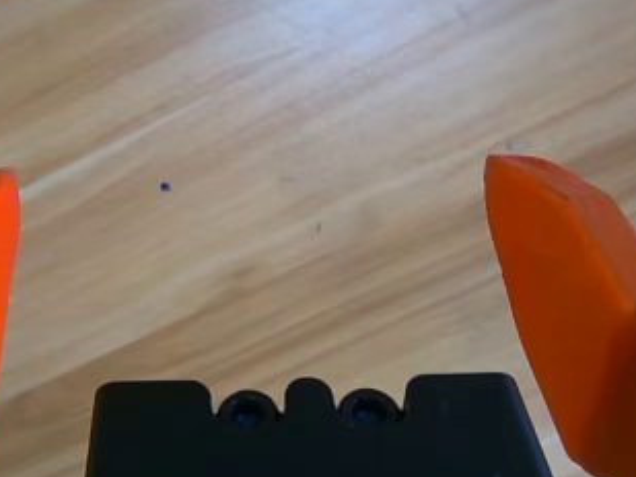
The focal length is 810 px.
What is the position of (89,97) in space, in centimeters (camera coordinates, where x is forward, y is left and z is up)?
(25.6, 7.5, 4.6)

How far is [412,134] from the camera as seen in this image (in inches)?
11.30

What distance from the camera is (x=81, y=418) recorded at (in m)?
0.330

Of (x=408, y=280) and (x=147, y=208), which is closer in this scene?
(x=147, y=208)

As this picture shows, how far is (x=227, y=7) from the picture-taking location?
0.249 meters

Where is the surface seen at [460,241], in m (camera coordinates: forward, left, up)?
(0.316, -0.052, 0.000)

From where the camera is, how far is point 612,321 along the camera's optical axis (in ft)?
0.341

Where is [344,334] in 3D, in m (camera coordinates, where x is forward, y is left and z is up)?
(0.331, -0.009, -0.037)

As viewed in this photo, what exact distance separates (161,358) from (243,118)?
0.108 meters

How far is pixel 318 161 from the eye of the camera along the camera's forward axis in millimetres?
286

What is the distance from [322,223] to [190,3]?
9.6cm

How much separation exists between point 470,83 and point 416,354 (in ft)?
0.389

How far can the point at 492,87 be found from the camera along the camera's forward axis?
0.283m

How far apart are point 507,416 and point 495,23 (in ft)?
0.695

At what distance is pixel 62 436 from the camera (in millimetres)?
334

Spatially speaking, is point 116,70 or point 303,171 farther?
point 303,171

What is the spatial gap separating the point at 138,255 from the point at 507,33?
149 mm

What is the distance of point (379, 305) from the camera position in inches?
12.84

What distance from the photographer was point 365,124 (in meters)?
0.281

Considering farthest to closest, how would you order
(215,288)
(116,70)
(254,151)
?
(215,288)
(254,151)
(116,70)

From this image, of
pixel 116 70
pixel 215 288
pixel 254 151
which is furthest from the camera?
pixel 215 288

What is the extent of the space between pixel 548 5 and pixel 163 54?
0.415ft
